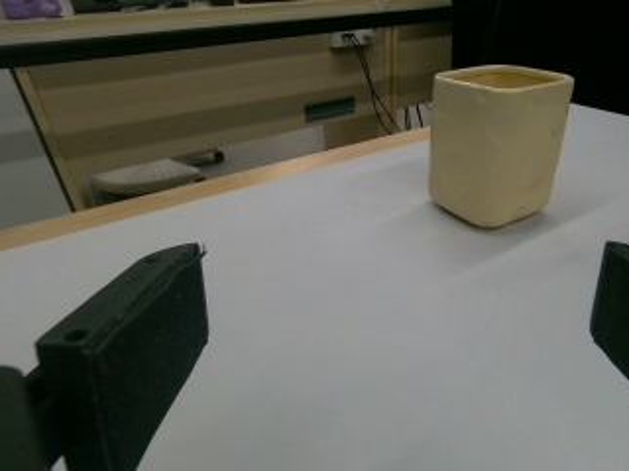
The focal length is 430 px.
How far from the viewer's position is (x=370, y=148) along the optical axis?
0.56 m

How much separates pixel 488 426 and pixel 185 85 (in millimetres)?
1366

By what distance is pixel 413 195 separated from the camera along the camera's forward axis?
0.39m

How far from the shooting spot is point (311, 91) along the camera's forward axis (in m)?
1.53

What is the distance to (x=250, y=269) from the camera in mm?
315

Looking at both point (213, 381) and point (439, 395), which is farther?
point (213, 381)

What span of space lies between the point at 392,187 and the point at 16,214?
126.2 cm

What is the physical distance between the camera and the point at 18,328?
28.1 cm

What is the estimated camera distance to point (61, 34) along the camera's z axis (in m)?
1.13

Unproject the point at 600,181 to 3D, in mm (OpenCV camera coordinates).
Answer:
(275, -52, 385)

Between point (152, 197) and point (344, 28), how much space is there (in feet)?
2.99

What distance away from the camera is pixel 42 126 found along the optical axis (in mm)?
1234

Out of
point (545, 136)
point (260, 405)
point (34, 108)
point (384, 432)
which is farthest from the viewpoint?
point (34, 108)

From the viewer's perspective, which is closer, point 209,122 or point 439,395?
point 439,395

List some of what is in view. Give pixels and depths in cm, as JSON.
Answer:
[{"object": "cup", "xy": [494, 144], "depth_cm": 28.7}]

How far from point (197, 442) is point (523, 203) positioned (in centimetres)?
27.5

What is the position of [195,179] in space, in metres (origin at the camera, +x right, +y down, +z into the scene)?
(-0.506, -0.241, 1.888)

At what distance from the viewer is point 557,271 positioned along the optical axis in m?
0.28
